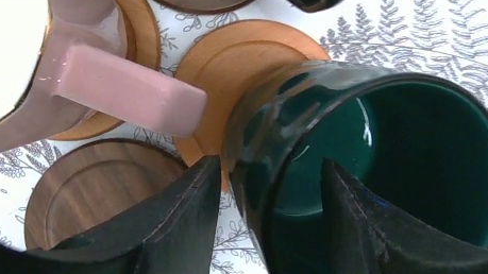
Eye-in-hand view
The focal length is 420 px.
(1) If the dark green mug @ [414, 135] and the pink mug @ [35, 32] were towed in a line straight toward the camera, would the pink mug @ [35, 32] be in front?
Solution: Yes
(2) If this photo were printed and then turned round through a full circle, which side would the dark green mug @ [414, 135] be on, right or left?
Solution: Right
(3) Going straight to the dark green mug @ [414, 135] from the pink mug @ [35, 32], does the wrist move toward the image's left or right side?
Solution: Right
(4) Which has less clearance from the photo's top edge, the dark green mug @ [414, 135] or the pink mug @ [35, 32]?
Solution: The pink mug
